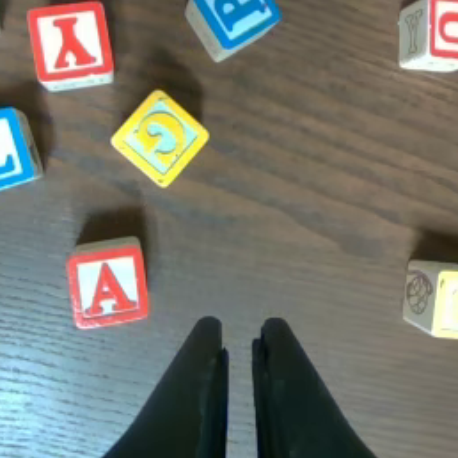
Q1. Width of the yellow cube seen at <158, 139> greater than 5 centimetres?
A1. no

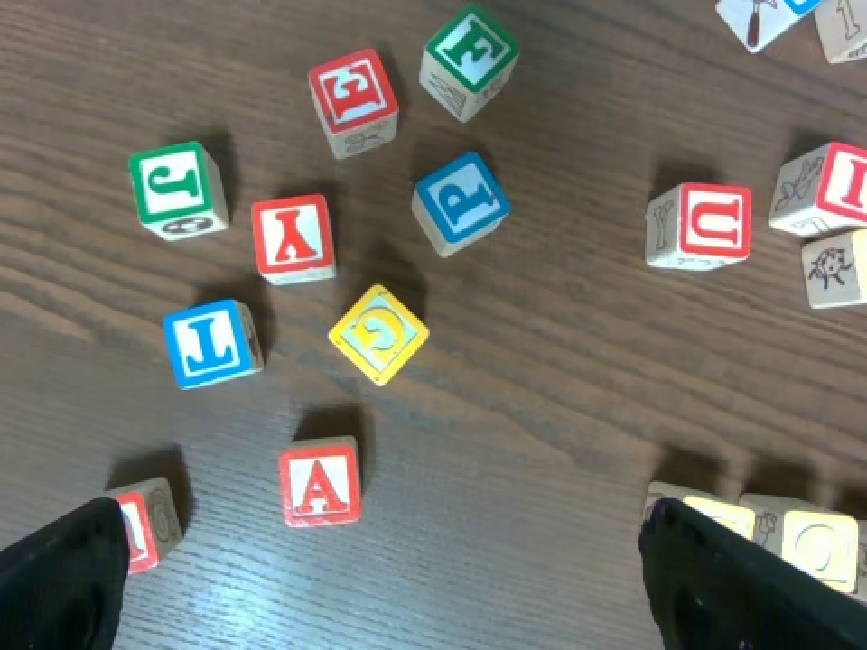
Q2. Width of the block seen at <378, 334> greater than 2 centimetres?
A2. yes

